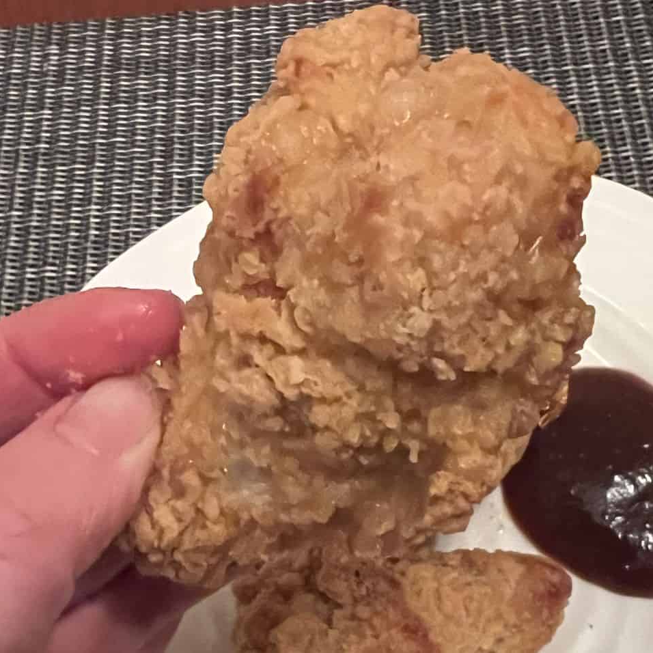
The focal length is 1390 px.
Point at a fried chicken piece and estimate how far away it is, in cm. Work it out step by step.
Position in the image: (366, 304)
Endpoints: (218, 583), (485, 54)
Apparent size = √((485 − 218)² + (583 − 54)²) = 593 px
True size ≈ 9.5 cm
Distance = focal length × true size ÷ apparent size = 1390 × 9.5 ÷ 593 = 22.3 cm
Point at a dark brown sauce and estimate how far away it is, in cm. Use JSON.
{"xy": [623, 488], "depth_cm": 31.8}
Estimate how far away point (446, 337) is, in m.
0.21
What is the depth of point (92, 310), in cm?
27.3
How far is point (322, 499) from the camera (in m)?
0.23
